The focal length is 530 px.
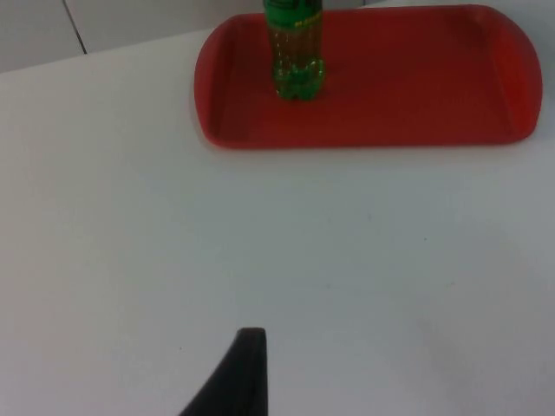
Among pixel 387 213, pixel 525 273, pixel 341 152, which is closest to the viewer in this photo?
pixel 525 273

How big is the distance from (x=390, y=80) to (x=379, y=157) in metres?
0.12

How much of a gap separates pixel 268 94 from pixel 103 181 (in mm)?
212

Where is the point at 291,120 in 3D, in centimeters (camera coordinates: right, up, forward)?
(1.2, 10.9, 59.5)

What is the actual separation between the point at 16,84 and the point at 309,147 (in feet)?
1.30

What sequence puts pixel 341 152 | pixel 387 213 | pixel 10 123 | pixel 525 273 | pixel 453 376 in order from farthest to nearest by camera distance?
pixel 10 123
pixel 341 152
pixel 387 213
pixel 525 273
pixel 453 376

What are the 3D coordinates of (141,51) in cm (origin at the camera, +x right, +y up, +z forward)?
(-18.5, 22.1, 71.2)

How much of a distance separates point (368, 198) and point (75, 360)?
0.978 feet

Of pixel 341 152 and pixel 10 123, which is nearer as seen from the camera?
pixel 341 152

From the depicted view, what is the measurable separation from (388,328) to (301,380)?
0.08 m

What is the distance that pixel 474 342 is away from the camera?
41.6 cm

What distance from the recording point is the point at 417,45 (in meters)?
0.66

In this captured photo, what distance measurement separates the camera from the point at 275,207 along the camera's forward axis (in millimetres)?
520

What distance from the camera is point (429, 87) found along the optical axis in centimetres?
61.2

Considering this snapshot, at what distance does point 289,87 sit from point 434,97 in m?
0.16

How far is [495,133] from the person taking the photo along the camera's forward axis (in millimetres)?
554

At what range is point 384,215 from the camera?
0.50 meters

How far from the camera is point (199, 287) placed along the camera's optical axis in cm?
46.8

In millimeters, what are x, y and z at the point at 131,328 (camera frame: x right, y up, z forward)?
(-125, -93, 447)

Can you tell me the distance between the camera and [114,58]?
707mm

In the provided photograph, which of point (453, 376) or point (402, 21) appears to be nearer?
point (453, 376)

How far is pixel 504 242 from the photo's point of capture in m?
0.47
